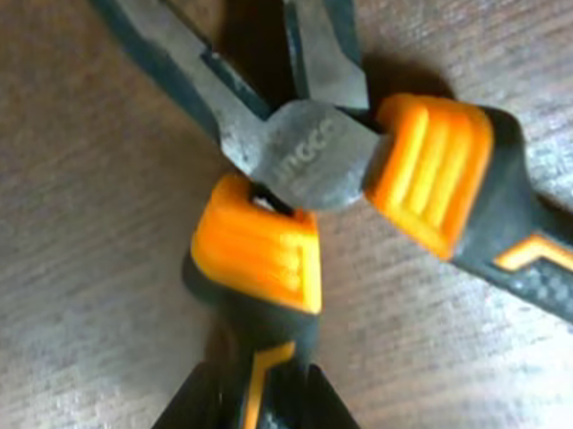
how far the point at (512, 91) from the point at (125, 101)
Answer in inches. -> 2.4 in
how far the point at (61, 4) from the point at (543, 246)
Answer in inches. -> 3.0 in
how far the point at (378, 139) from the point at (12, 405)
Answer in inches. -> 3.9 in
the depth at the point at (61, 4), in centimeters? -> 6.5 cm
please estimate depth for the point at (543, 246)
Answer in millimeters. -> 66 mm
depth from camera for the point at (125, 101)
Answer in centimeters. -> 7.2 cm
